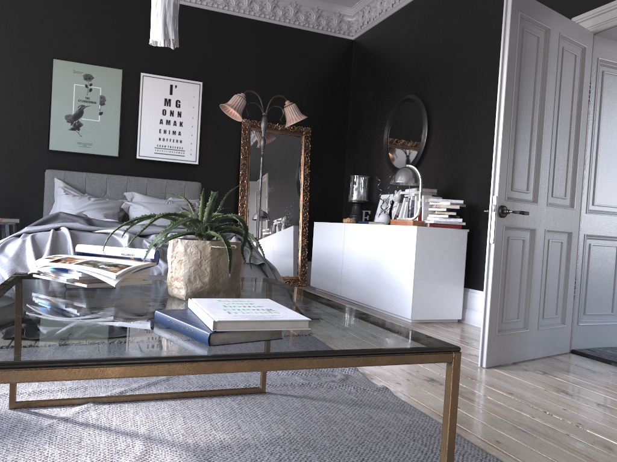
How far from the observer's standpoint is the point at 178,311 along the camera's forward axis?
132 cm

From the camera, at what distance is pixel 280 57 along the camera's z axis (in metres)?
7.25

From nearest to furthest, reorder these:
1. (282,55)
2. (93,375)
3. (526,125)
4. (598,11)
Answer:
(93,375)
(526,125)
(598,11)
(282,55)

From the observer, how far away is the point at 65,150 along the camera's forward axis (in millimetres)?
6277

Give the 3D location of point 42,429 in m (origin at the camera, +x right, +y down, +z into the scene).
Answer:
(-0.99, 0.70, 1.99)

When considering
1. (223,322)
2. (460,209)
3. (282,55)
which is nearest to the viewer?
(223,322)

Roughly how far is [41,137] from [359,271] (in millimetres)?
3991

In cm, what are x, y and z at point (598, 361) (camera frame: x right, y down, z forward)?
(206, 85, 380)

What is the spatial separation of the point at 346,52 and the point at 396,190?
282 centimetres

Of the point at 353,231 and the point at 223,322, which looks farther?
the point at 353,231

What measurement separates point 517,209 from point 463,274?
1.61 metres

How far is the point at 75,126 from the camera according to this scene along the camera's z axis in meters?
6.30

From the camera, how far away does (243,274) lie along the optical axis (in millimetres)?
4288

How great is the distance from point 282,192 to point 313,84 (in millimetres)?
1603

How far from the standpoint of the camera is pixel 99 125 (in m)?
6.40

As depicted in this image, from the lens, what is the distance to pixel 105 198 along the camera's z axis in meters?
6.29

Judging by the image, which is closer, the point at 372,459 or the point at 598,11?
the point at 372,459

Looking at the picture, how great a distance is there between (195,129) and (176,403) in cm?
504

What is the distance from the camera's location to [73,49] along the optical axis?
20.7 feet

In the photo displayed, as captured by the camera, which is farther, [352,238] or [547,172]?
[352,238]

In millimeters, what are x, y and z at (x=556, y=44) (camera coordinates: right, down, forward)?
(1673, -1330, 3605)

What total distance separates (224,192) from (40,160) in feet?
7.23

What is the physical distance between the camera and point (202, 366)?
1.02 m
